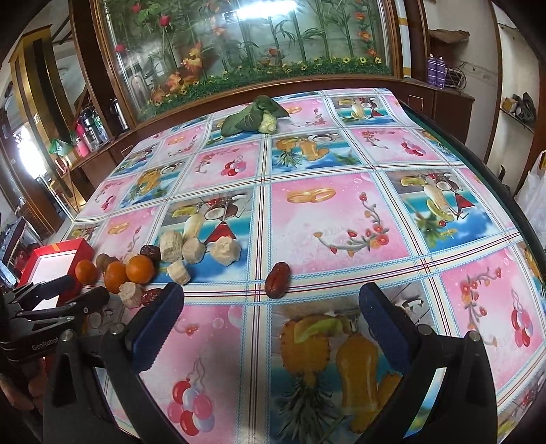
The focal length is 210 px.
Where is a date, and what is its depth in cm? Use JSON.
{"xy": [277, 281], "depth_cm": 14.9}
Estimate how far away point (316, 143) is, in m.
0.311
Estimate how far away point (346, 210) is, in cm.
20.0
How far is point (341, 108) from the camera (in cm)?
39.2
